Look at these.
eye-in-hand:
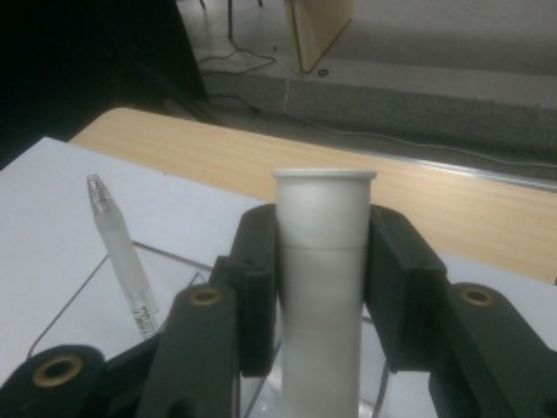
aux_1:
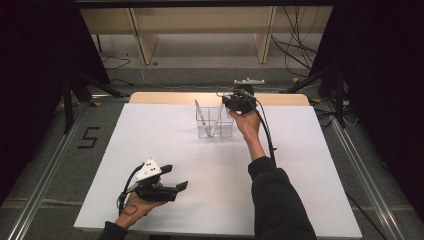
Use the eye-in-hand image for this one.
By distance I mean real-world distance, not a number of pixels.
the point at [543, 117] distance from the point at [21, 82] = 163 cm
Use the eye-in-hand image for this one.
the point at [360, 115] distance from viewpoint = 152 cm
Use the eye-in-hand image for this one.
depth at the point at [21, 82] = 100 cm
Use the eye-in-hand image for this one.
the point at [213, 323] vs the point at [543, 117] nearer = the point at [213, 323]
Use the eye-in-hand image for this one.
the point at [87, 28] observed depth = 114 cm
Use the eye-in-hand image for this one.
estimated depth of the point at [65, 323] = 28 cm
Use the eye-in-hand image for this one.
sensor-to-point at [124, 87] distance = 131 cm
